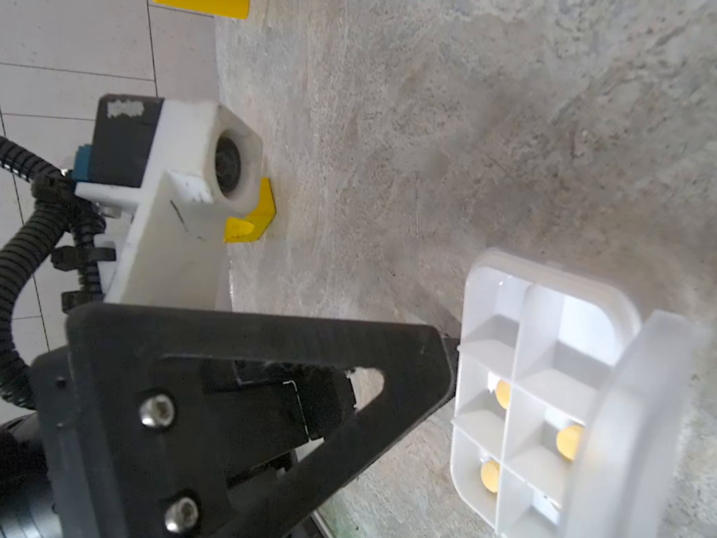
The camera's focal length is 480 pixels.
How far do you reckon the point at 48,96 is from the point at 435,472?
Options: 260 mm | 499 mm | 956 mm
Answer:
499 mm
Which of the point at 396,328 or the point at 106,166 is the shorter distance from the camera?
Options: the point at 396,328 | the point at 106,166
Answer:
the point at 396,328
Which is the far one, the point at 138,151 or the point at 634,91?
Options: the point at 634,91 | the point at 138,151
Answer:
the point at 138,151
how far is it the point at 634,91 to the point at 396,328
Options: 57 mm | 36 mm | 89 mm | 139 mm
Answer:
89 mm
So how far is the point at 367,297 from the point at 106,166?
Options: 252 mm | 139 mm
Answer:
139 mm
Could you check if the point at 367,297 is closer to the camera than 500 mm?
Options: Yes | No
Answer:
Yes
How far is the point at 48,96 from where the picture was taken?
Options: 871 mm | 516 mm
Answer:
516 mm
